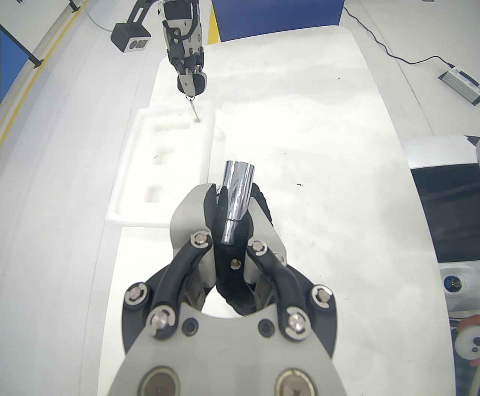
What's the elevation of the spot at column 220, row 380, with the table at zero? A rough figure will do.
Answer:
11 inches.
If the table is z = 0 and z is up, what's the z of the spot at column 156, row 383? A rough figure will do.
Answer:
11 inches.
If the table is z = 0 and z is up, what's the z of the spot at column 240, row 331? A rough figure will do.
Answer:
11 inches.
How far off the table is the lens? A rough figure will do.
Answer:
14 inches.
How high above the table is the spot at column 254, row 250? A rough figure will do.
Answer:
10 inches.
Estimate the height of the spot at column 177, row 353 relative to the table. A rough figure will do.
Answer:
11 inches.
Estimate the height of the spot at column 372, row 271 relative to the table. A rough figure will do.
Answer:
0 inches.
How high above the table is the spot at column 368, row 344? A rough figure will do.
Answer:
0 inches.
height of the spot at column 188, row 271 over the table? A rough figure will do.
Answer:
10 inches.
